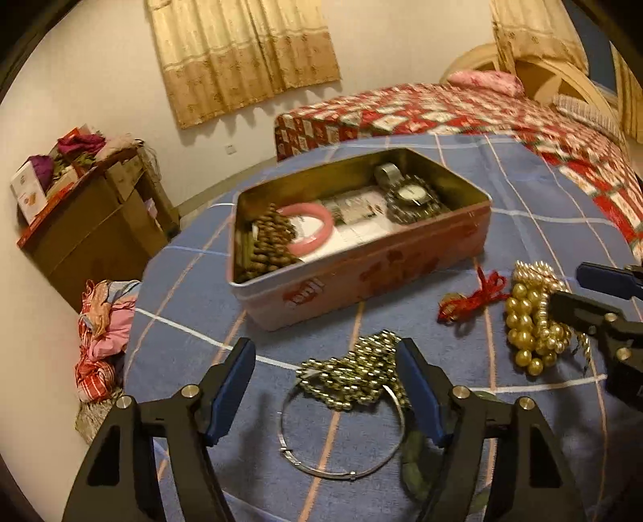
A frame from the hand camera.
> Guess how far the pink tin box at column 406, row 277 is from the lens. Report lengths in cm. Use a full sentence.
The distance between the lens and the pink tin box at column 406, row 277 is 17.1 centimetres.
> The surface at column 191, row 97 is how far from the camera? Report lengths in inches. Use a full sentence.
From where the picture was taken, the surface at column 191, row 97 is about 53.1 inches away.
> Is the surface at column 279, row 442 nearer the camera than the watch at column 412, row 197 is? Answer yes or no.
yes
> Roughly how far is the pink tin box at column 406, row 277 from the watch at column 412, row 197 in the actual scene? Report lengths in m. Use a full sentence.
Taking depth into account, the pink tin box at column 406, row 277 and the watch at column 412, row 197 are 0.106 metres apart.
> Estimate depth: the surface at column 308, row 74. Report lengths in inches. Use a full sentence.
The camera sees the surface at column 308, row 74 at a depth of 65.4 inches.
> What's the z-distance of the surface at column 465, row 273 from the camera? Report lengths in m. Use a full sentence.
Seen from the camera, the surface at column 465, row 273 lies at a depth of 0.170 metres.
